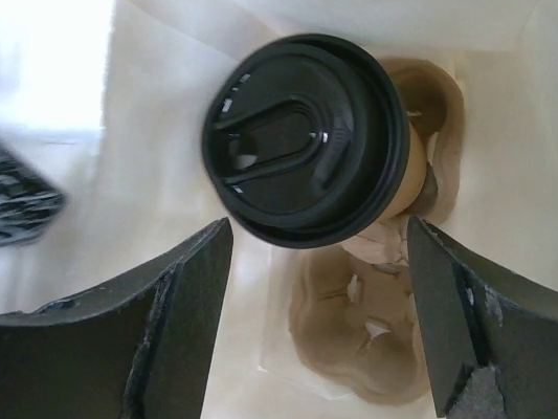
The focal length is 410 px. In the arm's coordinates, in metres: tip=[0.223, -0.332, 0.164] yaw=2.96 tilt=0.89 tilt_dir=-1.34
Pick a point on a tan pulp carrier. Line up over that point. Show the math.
Tan pulp carrier: pixel (364, 344)
Where the gripper would land: (351, 215)
Gap right in the image ~ -0.037 m (measured parallel to the ground, though from here the point appears right of the landing spot)
Gap up in the image ~ -0.118 m
Image right, in the arm's axes = (cos(yaw), sin(yaw)) = (cos(2.96), sin(2.96)) = (-0.984, 0.181)
Image up, in the arm's axes = (-sin(yaw), cos(yaw)) = (-0.181, -0.984)
Move = gap right * image right + gap up * image up = -0.037 * (-0.984, 0.181) + (-0.118) * (-0.181, -0.984) = (0.058, 0.109) m
Target = tip + move = (0.223, -0.332) + (0.058, 0.109) = (0.281, -0.223) m
Length of the move = sqrt(0.058**2 + 0.109**2) = 0.123 m
Lined up to begin with (within 0.02 m)? 0.123 >= 0.02, so no
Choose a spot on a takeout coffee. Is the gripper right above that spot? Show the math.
Takeout coffee: pixel (305, 139)
Where the gripper would land: (351, 215)
Gap right in the image ~ -0.017 m
Gap up in the image ~ 0.031 m
Image right, in the arm's axes = (cos(yaw), sin(yaw)) = (cos(2.96), sin(2.96)) = (-0.984, 0.181)
Image up, in the arm's axes = (-sin(yaw), cos(yaw)) = (-0.181, -0.984)
Move = gap right * image right + gap up * image up = -0.017 * (-0.984, 0.181) + 0.031 * (-0.181, -0.984) = (0.011, -0.034) m
Target = tip + move = (0.223, -0.332) + (0.011, -0.034) = (0.234, -0.366) m
Length of the move = sqrt(0.011**2 + (-0.034)**2) = 0.036 m
Lined up (within 0.02 m)? 0.036 >= 0.02, so no
